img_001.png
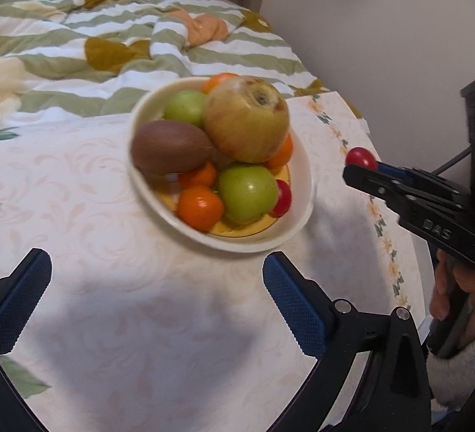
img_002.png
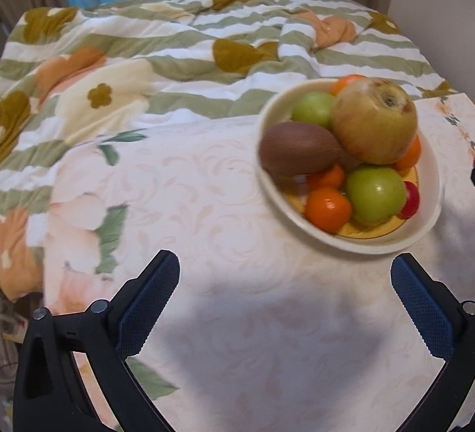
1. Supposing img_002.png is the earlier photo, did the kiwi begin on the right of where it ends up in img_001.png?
Yes.
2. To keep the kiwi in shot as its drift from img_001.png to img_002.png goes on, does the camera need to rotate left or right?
Right.
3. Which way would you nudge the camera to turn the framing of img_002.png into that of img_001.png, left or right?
Right.
